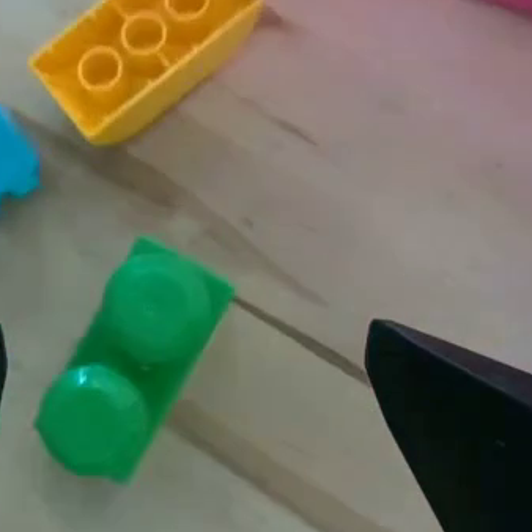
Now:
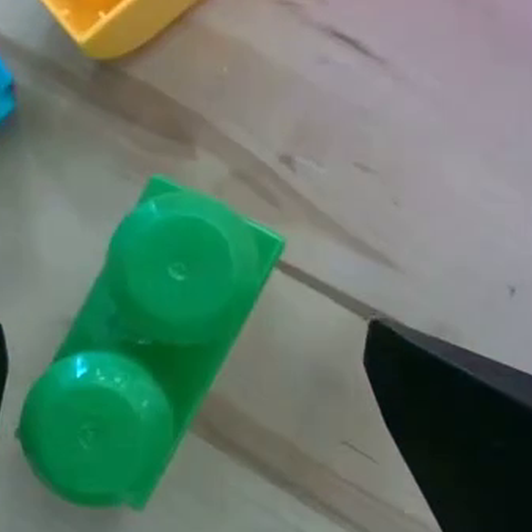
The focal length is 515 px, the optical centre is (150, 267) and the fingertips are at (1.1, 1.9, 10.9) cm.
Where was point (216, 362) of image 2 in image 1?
[181, 375]
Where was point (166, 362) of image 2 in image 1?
[147, 375]
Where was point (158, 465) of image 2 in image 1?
[136, 449]
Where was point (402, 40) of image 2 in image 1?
[335, 129]
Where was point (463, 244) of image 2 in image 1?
[377, 288]
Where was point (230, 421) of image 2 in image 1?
[199, 422]
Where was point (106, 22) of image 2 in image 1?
[107, 123]
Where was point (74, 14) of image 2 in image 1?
[85, 118]
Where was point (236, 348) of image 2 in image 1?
[200, 366]
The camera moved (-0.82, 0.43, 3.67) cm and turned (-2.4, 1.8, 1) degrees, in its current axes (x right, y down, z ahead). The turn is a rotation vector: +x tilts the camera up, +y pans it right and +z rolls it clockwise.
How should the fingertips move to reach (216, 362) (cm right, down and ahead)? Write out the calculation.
In image 1: (181, 375)
Lens distortion: small
With the camera's turn undone = (181, 375) rotated by (2.4, -1.8, -1) degrees = (166, 352)
Disparity in x = 166 - 216 = -50 px
Pixels from centre = 166 - 150 = 16 px
Depth = (focal length * move right - pixels from centre * move ahead) / disparity = (515 * (-0.82) - 16 * 3.67) / (-50) = (-422.3 - 58.72) / (-50) = -481.02 / (-50) = 9.6 cm
Right of the camera = (x - centre x) * depth / focal length = (216 - 150) * 9.6 / 515 = 1.2 cm
Down from the camera = (y - centre y) * depth / focal length = (362 - 267) * 9.6 / 515 = 1.8 cm
From the fingertips = (right, down, depth) - fingertips = (1.2, 1.8, 9.6) - (1.1, 1.9, 10.9) = (0.1, -0.1, -1.3) cm
Between the fingers? yes
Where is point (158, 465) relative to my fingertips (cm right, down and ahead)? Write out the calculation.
In image 1: (136, 449)
Lens distortion: small
With the camera's turn undone = (136, 449) rotated by (2.4, -1.8, -1) degrees = (123, 426)
Disparity in y = 426 - 465 = -39 px
Pixels from centre = 426 - 267 = 159 px
Depth = (focal length * move down - pixels from centre * move ahead) / disparity = (515 * 0.43 - 159 * 3.67) / (-39) = (221.45 - 583.53) / (-39) = -362.08 / (-39) = 9.3 cm
Right of the camera = (x - centre x) * depth / focal length = (158 - 150) * 9.3 / 515 = 0.1 cm
Down from the camera = (y - centre y) * depth / focal length = (465 - 267) * 9.3 / 515 = 3.6 cm
From the fingertips = (right, down, depth) - fingertips = (0.1, 3.6, 9.3) - (1.1, 1.9, 10.9) = (-1.0, 1.7, -1.6) cm
Between the fingers? maybe
